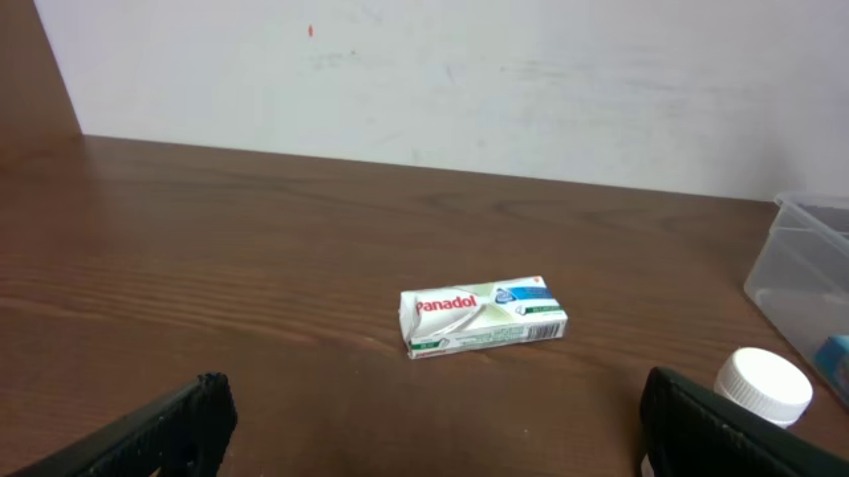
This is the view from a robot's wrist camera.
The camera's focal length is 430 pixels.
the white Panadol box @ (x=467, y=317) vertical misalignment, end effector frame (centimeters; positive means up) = -11.9
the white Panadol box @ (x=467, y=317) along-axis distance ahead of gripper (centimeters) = 18.9
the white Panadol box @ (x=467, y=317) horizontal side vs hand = right
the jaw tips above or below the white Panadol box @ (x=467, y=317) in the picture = below
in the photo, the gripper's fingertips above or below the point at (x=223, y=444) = above
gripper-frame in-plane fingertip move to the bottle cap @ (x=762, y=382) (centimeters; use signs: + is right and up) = +13.8, -5.8
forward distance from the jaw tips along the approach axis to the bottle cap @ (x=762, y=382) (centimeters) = 6.1
